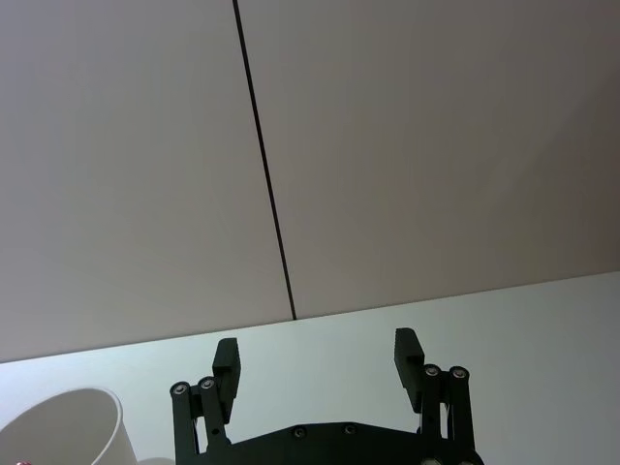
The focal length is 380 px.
<question>Is it the case that the spot at pixel [592, 130] is closer to the camera than the spot at pixel [123, 325]?</question>
<answer>yes</answer>
<question>Is it the case that the spot at pixel [32, 273] is closer to the camera than the spot at pixel [479, 69]?</question>
<answer>no</answer>
<question>Is it the case that the spot at pixel [186, 317] is closer to the camera than the spot at pixel [604, 18]?</question>
<answer>no</answer>
<question>Report the depth value at the spot at pixel [26, 61]. [m] A rough figure will do.</question>
<answer>0.35 m</answer>
<question>Determine the distance from the spot at pixel [26, 61] to the spot at pixel [592, 130]. [m] A rough figure will do.</question>
<answer>0.57 m</answer>
<question>Distance from the spot at pixel [479, 69] to the spot at pixel [186, 317]? [m] A rough figure will do.</question>
<answer>0.44 m</answer>
